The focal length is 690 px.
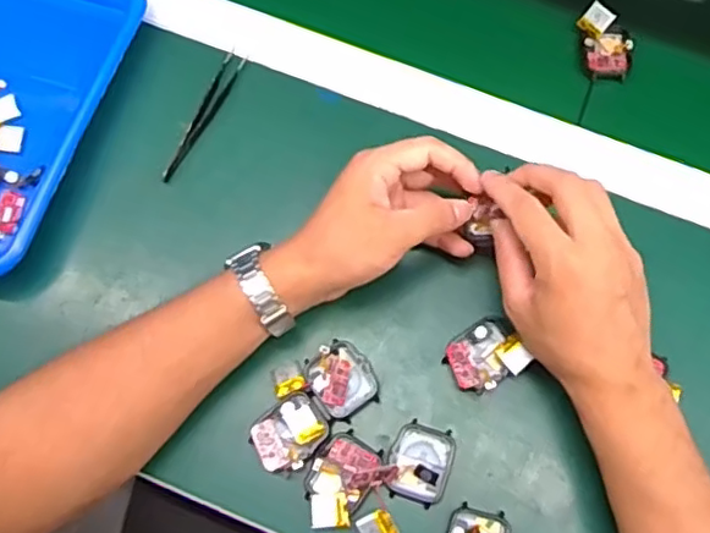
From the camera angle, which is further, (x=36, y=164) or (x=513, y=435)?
(x=36, y=164)

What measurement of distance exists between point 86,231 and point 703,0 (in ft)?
3.020

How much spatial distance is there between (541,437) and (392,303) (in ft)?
0.426

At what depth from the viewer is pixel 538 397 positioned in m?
0.443

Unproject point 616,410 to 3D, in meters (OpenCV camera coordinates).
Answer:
(0.143, 0.079, 0.372)

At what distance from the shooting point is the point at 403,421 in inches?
17.38

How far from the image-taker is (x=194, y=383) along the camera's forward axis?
41.7 cm

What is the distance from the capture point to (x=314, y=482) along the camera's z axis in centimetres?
43.0

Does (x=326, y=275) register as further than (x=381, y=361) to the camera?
No

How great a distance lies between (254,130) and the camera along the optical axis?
0.505 m

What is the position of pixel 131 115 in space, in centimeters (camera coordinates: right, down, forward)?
(-16.0, -10.8, 51.0)

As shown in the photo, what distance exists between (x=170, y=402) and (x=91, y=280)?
0.394 ft

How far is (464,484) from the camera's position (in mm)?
428

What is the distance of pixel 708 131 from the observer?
0.771 meters

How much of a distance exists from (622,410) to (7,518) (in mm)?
339

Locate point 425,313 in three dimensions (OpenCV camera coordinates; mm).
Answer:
(48, 32, 465)

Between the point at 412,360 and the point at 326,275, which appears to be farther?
the point at 412,360

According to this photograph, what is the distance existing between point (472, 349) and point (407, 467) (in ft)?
0.279

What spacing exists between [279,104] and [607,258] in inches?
10.32

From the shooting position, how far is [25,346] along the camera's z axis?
474 mm

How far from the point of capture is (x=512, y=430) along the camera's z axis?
1.436ft

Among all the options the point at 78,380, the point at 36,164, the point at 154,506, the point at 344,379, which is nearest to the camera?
the point at 78,380

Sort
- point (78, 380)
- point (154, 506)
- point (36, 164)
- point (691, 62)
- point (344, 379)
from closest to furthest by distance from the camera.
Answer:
point (78, 380)
point (344, 379)
point (36, 164)
point (154, 506)
point (691, 62)
